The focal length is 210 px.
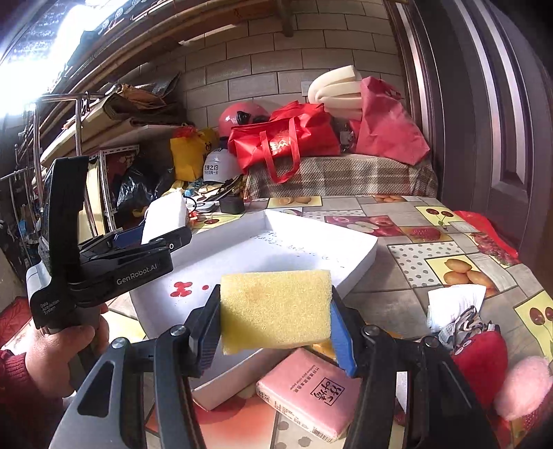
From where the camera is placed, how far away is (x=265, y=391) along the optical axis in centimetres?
12.1

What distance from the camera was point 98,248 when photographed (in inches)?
6.35

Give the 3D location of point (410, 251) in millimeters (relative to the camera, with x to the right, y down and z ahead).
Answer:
(236, 29, 315)

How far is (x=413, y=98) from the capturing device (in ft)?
2.100

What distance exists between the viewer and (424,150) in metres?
0.548

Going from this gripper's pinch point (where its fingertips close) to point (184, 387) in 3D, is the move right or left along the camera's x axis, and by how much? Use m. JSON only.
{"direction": "left", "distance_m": 0.028}

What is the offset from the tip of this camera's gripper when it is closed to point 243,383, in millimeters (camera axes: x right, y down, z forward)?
(-25, 82, 9)

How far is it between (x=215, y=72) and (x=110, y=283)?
4.131ft

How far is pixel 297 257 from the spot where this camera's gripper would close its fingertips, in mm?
207

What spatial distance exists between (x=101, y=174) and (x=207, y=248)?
2.987 ft

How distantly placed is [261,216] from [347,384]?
36.7 centimetres

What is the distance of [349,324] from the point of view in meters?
0.079

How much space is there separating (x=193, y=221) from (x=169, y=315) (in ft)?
1.207

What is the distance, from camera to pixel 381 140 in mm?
615

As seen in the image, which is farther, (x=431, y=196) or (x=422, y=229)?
(x=431, y=196)

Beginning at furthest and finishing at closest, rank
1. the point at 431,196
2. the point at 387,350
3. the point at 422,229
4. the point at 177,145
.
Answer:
1. the point at 177,145
2. the point at 431,196
3. the point at 422,229
4. the point at 387,350

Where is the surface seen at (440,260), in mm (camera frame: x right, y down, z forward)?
(276, 44, 273)

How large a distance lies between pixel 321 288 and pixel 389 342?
0.152 ft

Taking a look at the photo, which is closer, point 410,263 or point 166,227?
point 166,227

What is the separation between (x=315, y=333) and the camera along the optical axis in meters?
0.095

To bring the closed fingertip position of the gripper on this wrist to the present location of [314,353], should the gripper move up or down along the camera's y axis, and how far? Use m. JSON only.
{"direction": "down", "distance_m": 0.064}

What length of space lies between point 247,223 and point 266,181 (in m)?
0.401

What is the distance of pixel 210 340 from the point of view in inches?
3.06

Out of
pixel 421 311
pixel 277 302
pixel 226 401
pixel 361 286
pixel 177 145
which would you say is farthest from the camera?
pixel 177 145

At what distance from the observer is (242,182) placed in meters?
0.877

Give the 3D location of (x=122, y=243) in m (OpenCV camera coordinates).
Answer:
(-0.171, 0.011, 0.198)
